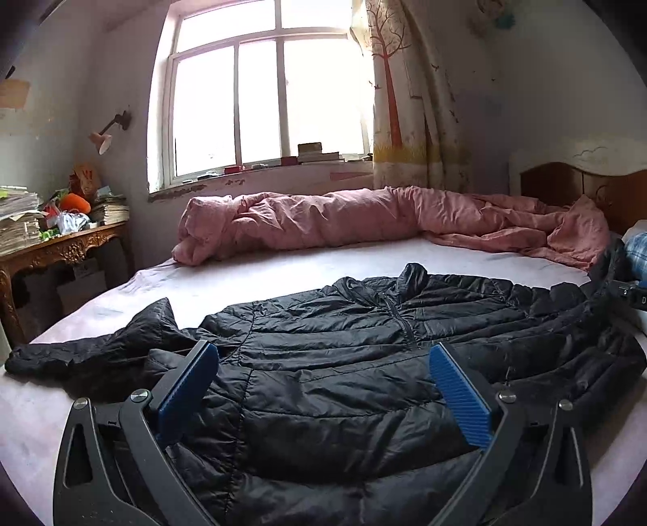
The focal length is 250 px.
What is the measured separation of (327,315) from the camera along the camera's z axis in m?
0.37

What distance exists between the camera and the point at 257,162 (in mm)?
1250

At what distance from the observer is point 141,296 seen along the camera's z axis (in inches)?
20.47

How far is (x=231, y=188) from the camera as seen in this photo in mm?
1145

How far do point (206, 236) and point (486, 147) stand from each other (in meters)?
1.59

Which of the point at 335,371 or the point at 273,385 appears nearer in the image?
the point at 273,385

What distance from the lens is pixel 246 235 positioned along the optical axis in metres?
0.83

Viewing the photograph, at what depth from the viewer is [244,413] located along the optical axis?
0.459 ft

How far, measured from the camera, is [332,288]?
1.434 ft

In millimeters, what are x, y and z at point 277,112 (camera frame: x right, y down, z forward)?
(-254, -913, 1209)

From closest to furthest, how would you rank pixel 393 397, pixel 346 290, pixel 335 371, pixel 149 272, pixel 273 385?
pixel 393 397, pixel 273 385, pixel 335 371, pixel 346 290, pixel 149 272

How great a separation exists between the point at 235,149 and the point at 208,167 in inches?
7.64

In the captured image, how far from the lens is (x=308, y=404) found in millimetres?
151

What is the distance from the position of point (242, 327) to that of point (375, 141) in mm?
1075

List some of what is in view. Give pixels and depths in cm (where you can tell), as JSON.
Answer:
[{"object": "black jacket", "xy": [364, 364]}, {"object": "bed", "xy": [283, 270], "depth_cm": 64.9}]

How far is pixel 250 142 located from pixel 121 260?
1008 mm

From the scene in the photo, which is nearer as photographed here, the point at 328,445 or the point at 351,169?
the point at 328,445

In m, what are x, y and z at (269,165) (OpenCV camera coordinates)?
(-0.270, -0.545, 1.192)
